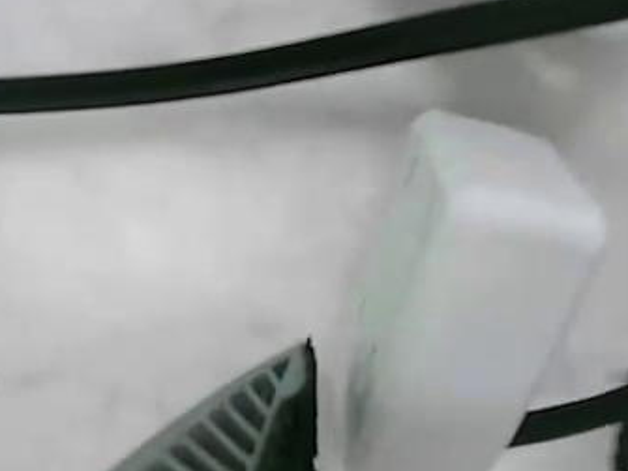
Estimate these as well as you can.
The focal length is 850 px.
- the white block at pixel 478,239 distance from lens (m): 0.088
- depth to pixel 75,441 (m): 0.135
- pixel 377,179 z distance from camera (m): 0.113
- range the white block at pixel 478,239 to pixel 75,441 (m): 0.078
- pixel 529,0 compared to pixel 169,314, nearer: pixel 529,0
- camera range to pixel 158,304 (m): 0.123
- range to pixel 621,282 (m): 0.119
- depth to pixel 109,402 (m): 0.131
